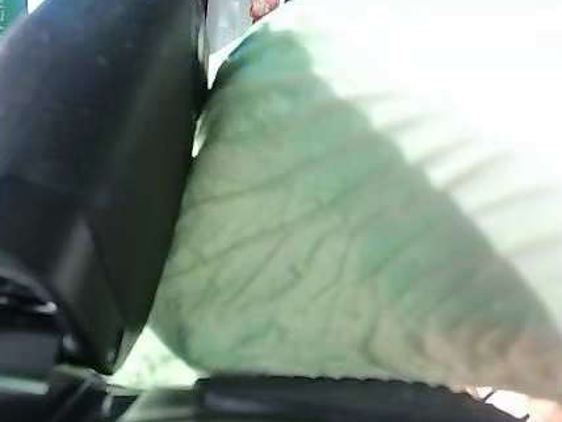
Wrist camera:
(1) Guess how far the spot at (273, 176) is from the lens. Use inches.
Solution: The camera is 3.0 in from the spot at (273, 176).
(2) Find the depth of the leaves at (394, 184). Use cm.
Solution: Maybe 7.7 cm.
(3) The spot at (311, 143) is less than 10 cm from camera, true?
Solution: Yes
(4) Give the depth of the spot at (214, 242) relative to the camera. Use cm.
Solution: 7.5 cm.
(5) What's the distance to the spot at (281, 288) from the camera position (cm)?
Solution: 7.4 cm, roughly.
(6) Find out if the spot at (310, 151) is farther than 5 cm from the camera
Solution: Yes
